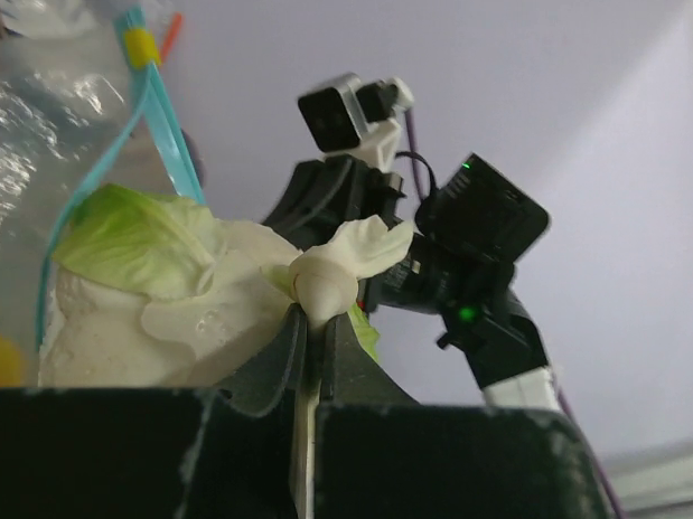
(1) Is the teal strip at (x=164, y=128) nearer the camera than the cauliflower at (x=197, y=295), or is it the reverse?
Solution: The cauliflower, I think.
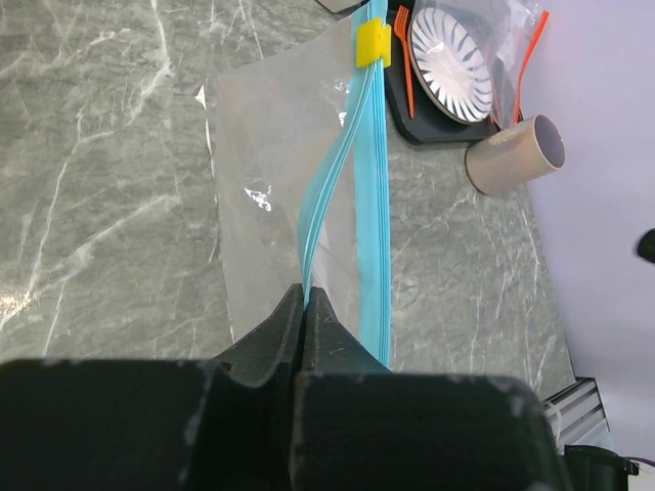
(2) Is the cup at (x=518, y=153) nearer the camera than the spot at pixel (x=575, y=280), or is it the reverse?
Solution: The cup at (x=518, y=153), I think.
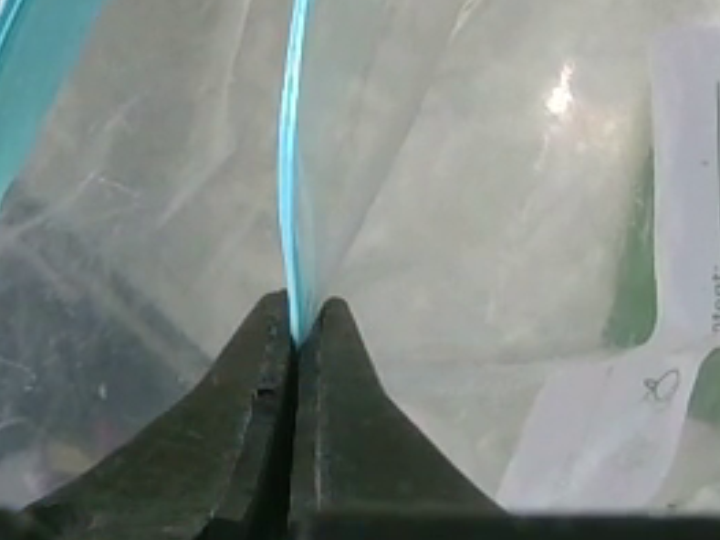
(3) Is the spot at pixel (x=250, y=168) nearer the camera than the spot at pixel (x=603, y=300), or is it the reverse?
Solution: The spot at pixel (x=603, y=300), I think.
